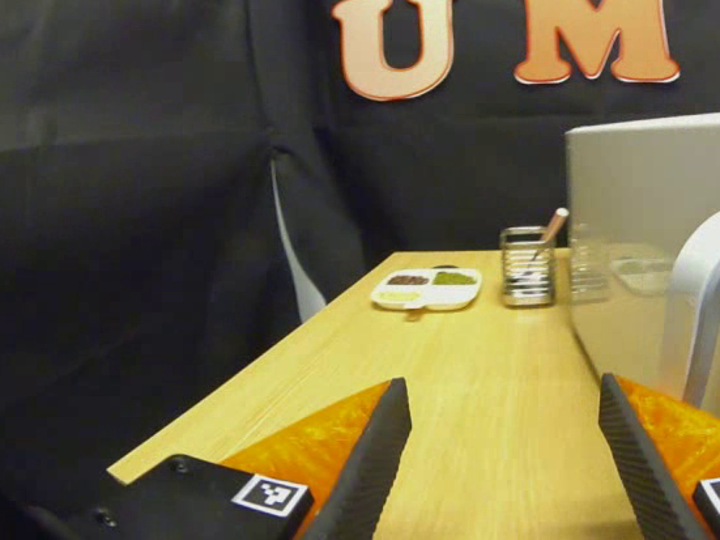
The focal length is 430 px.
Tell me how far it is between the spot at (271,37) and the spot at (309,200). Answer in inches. 19.6in
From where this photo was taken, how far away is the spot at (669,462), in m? 0.075m
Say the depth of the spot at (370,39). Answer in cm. 83.7cm
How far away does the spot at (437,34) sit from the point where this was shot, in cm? 77.2cm
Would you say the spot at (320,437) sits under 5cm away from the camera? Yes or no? no
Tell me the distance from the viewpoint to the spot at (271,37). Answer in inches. 35.9in
